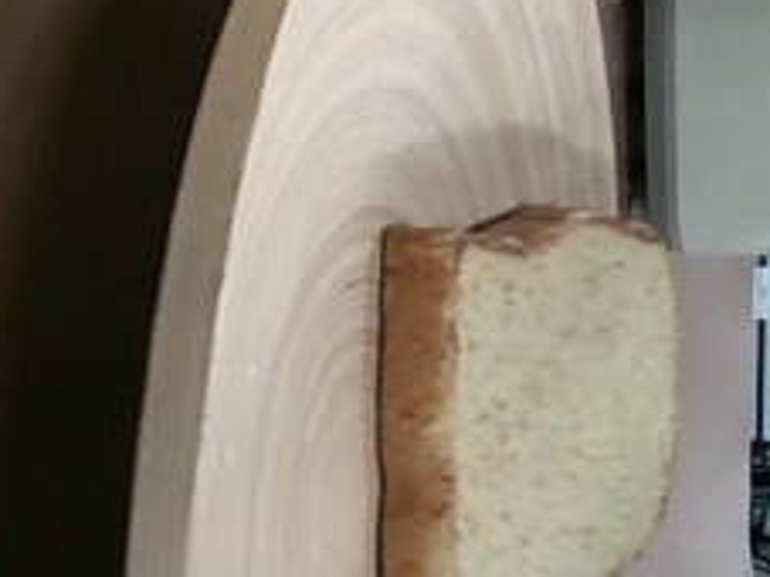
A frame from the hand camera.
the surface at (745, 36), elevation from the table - 54 millimetres.
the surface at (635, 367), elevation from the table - 63 millimetres.
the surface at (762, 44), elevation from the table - 62 millimetres.
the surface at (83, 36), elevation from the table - 0 millimetres.
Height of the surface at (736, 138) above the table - 50 millimetres.
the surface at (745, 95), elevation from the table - 54 millimetres.
